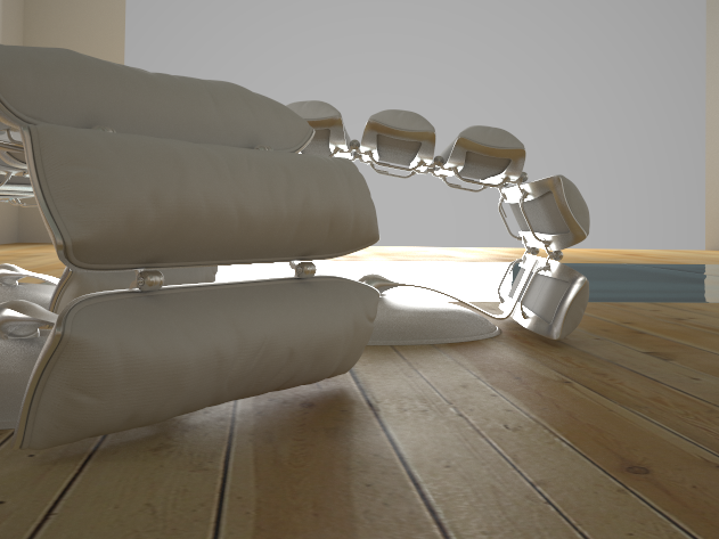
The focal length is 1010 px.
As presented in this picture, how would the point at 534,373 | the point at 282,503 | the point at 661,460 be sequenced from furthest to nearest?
the point at 534,373
the point at 661,460
the point at 282,503

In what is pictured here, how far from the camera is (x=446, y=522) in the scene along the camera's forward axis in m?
0.75

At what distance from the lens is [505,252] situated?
679 cm

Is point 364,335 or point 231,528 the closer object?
point 231,528

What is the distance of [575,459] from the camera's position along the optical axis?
0.95 meters

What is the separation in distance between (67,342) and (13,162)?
1134 millimetres

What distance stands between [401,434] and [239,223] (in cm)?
27

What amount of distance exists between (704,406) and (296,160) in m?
0.57

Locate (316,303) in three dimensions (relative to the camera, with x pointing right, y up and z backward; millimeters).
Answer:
(-52, -40, -1215)

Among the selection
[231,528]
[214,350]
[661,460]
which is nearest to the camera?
[231,528]

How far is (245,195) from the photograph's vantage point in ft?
3.49

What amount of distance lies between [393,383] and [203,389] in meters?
0.40

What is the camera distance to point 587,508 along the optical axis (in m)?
0.79

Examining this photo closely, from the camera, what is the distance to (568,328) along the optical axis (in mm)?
1763

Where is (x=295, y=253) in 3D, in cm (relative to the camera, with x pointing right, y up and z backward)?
(-8, 2, -122)

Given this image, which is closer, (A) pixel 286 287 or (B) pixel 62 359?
(B) pixel 62 359

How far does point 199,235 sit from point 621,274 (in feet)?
11.3

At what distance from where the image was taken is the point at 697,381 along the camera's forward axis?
1416 mm

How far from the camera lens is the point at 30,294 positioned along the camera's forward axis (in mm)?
2102

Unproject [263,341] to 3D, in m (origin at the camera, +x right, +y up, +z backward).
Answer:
(-0.10, -0.08, -1.10)

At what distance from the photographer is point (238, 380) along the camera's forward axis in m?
1.08

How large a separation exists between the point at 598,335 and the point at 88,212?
4.25ft

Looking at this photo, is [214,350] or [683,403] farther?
[683,403]
